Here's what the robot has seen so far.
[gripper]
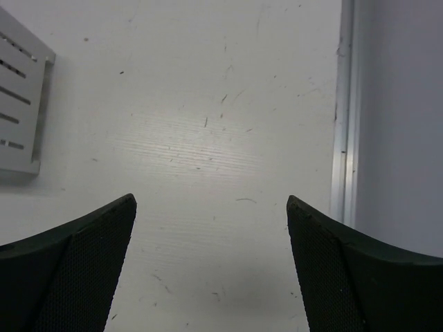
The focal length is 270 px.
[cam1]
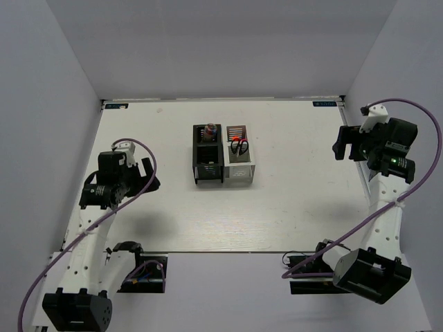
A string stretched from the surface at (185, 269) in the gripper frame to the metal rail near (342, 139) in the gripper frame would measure 11.6 inches.
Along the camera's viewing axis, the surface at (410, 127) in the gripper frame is 12.3 inches out.
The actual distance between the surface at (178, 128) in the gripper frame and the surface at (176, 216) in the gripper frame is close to 5.0 inches.
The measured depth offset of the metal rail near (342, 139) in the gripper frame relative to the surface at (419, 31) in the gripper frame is 3.4 inches.
